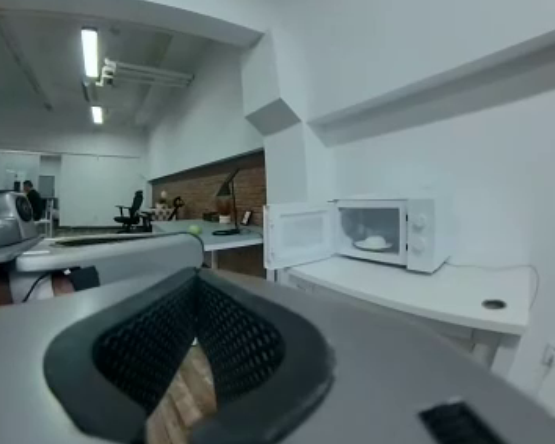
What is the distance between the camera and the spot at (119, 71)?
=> 2.34 m
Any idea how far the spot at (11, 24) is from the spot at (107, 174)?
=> 3.96 m
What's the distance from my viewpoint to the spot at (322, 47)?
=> 1.21 m
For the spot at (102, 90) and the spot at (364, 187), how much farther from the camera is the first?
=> 1.57 m
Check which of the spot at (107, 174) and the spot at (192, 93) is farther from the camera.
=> the spot at (107, 174)
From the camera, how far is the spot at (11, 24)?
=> 1.08 m
